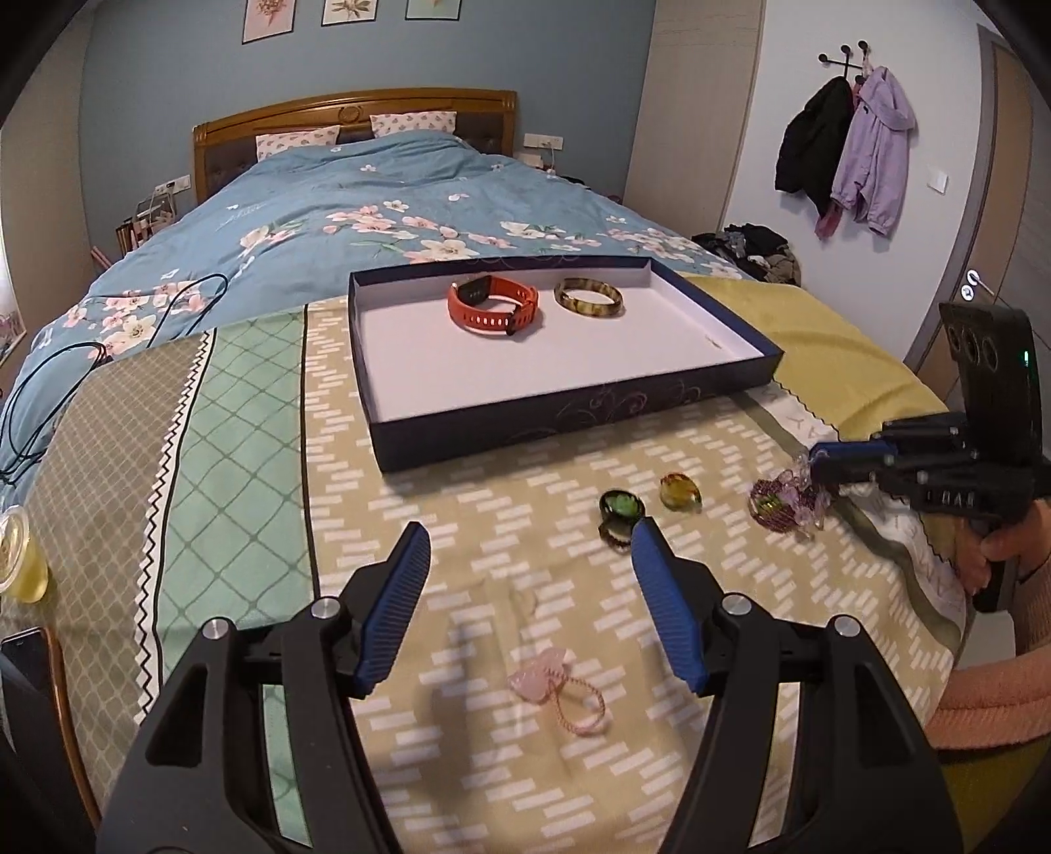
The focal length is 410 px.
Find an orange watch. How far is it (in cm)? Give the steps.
Pixel: (468, 295)
Edge pixels: (447, 299), (537, 310)
Size in pixels = √((537 − 447)² + (310 − 299)²) = 91 px
True size ≈ 6.6 cm
Distance from the camera = focal length × true size / size in pixels = 410 × 6.6 / 91 = 29.7 cm
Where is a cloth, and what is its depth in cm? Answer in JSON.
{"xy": [815, 137], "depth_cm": 99.5}
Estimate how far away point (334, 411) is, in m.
0.211
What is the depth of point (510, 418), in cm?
19.3
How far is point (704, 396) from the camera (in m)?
0.256
